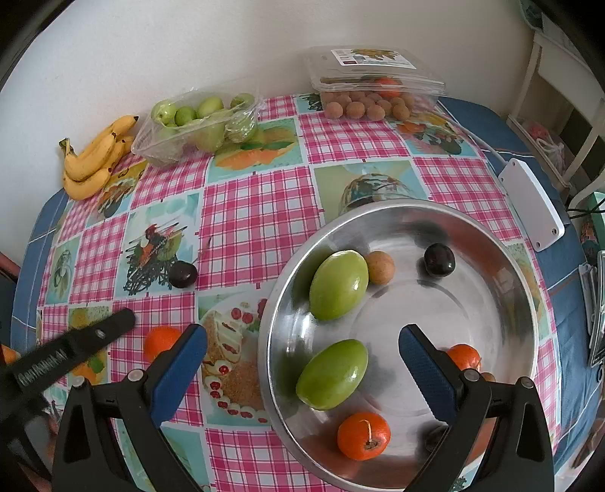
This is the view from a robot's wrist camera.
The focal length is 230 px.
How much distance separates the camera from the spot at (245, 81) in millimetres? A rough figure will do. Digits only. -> 297
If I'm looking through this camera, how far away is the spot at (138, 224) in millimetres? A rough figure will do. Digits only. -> 242
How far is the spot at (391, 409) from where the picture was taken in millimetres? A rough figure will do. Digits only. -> 144
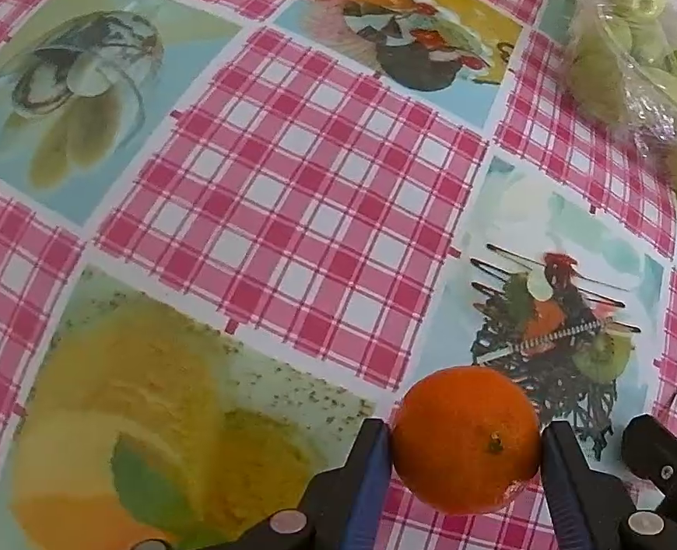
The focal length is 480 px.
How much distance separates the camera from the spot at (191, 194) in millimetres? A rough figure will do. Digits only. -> 174
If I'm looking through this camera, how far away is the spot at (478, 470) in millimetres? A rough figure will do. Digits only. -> 103
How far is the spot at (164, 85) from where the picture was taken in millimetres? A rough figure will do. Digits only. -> 187
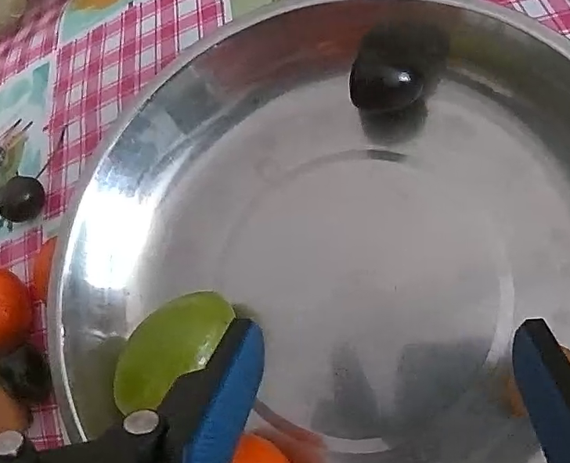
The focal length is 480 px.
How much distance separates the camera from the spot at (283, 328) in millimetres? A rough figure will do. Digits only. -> 180
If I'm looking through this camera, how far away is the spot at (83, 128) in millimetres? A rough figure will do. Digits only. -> 253
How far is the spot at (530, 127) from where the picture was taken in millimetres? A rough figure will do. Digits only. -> 164
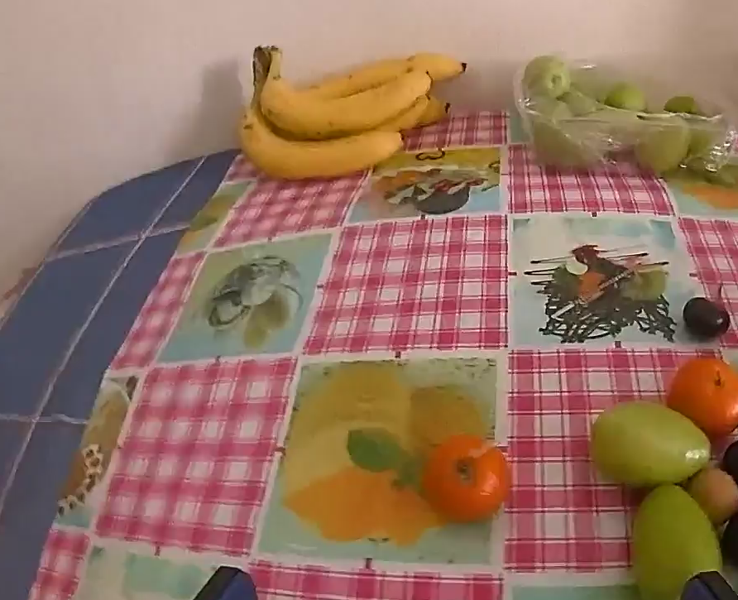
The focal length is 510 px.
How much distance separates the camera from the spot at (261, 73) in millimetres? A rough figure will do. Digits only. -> 485
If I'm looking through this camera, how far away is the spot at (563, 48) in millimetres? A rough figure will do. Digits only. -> 450
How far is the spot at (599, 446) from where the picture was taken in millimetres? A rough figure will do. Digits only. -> 197
